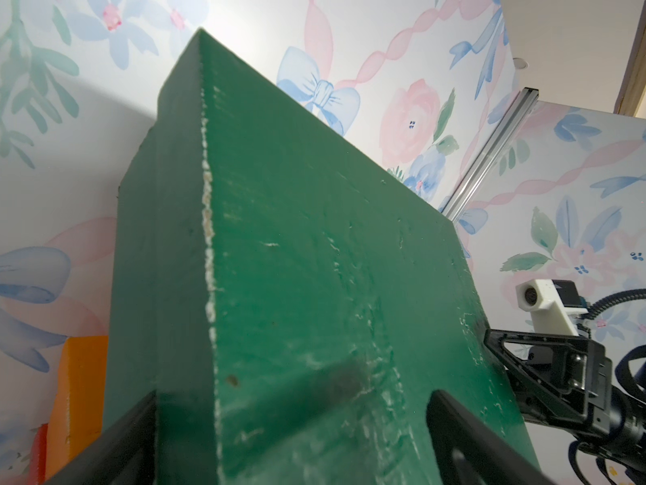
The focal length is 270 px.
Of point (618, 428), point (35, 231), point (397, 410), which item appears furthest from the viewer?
point (618, 428)

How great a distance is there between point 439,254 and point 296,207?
188 millimetres

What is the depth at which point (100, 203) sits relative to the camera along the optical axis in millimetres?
240

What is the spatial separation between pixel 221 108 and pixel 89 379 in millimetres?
243

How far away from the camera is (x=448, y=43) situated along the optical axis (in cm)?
44.2

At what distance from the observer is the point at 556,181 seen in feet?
2.043

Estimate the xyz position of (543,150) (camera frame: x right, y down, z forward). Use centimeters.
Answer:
(47.8, -18.8, 64.2)

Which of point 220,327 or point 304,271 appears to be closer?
point 220,327

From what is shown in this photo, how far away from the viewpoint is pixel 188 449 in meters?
0.066

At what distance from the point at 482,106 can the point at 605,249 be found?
34.7cm

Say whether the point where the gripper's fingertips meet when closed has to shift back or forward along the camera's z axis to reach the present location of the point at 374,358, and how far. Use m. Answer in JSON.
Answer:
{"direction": "forward", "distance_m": 0.025}

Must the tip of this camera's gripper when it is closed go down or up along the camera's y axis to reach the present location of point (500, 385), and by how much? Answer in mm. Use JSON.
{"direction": "down", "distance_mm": 71}

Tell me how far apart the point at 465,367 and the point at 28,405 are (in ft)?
1.489

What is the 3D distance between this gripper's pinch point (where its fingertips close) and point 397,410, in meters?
0.049

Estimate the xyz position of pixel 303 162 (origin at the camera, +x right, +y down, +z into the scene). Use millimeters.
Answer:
(-10, -35, 128)

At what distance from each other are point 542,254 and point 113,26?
2.555 feet

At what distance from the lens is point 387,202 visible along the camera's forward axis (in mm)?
200

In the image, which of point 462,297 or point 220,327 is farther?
point 462,297

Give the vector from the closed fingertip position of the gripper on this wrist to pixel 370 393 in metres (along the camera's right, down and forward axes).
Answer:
(0.026, 0.004, 0.014)

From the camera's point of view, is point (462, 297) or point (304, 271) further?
point (462, 297)

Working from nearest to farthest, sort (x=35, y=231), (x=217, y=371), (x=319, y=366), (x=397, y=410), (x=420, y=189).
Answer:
(x=217, y=371), (x=319, y=366), (x=397, y=410), (x=35, y=231), (x=420, y=189)

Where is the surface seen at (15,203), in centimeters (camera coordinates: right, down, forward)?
(-25.3, -3.0, 20.2)

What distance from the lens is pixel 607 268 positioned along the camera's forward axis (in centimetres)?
56.3

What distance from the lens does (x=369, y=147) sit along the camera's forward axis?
448mm

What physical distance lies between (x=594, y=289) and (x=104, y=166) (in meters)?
0.807

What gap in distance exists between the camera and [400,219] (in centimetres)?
20.8

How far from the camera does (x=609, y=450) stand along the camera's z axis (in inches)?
9.86
